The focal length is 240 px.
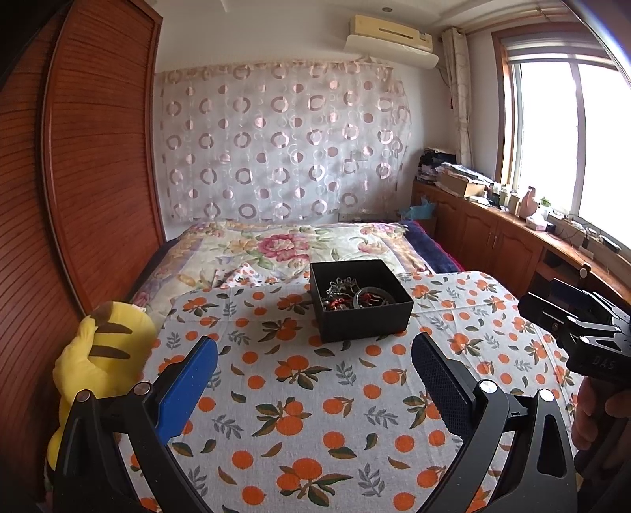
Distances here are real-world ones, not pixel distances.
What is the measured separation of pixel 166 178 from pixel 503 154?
2.951 metres

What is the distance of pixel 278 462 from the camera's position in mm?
176

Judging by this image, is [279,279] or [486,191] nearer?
[279,279]

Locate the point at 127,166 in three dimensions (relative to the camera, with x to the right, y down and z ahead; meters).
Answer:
(-0.838, -0.454, 0.768)

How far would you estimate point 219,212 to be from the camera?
207.2cm

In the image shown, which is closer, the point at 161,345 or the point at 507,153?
the point at 161,345

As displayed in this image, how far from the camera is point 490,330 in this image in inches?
12.81

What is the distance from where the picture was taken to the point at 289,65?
152.6 cm

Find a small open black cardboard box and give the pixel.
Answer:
(361,304)

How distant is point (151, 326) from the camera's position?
19.10 inches

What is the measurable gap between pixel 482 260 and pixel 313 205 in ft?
4.955

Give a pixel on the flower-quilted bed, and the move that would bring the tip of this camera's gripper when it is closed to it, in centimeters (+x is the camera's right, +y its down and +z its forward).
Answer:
(275, 245), offset (-20.4, -15.6, 111.8)

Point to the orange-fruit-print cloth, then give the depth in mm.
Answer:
(308, 414), 228 mm

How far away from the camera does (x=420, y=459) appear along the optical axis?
17.0 cm

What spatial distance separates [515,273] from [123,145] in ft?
7.109

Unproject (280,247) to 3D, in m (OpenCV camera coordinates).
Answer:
(-0.176, -0.107, 1.228)

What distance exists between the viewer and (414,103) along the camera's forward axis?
180.5 cm

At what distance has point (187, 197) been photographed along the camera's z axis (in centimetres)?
194.6

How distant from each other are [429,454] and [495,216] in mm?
1602

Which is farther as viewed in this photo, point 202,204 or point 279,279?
point 202,204
